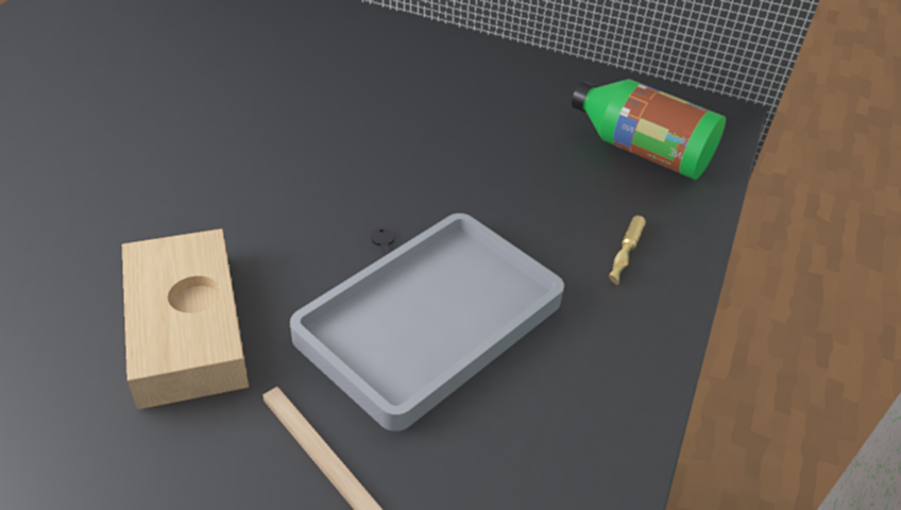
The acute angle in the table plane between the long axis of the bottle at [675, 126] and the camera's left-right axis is 35°.
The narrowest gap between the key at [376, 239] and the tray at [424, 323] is 0.8 centimetres.
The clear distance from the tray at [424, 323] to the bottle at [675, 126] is 19.1 centimetres.
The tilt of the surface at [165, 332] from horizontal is 0°.
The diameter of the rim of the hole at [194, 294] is 4.0 centimetres.
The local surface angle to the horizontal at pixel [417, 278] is 0°.
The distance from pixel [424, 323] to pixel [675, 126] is 32.7 centimetres.
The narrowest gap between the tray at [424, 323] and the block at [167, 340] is 3.9 centimetres.
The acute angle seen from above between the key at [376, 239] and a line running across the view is 79°.
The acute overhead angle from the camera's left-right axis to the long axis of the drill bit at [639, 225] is 66°.
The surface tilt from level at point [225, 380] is 90°.
